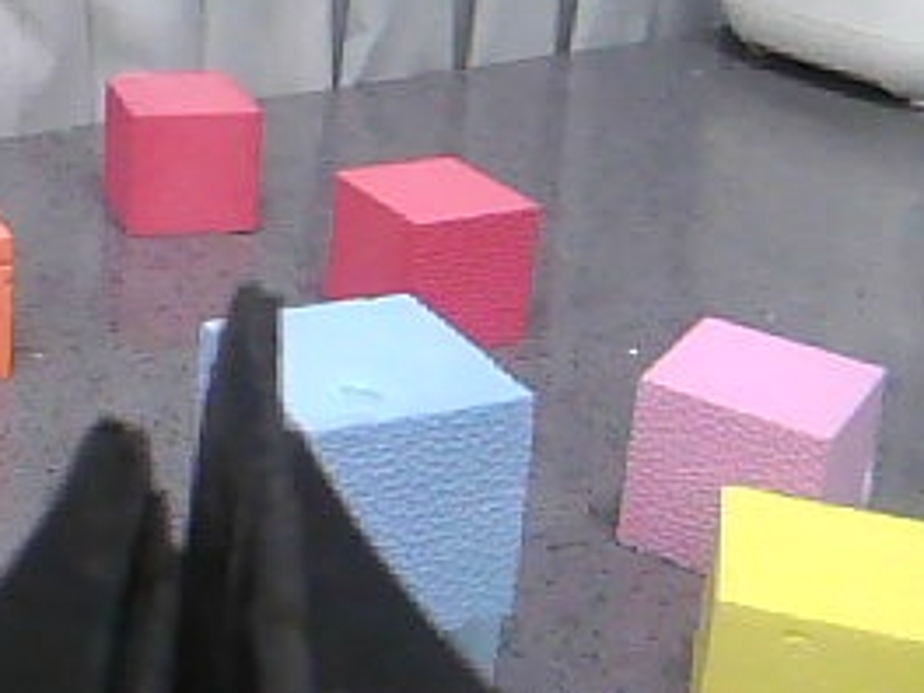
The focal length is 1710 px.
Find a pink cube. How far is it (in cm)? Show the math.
Position in the image: (750, 411)
Endpoints: (631, 432), (869, 471)
Size in the image = √((869 − 631)² + (471 − 432)²) = 241 px
True size ≈ 8.0 cm
Depth = focal length × true size ÷ size in the image = 1710 × 8.0 ÷ 241 = 56.8 cm
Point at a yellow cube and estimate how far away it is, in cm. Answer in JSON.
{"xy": [834, 621], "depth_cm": 41.8}
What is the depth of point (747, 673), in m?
0.429
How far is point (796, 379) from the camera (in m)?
0.545
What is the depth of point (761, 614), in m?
0.423
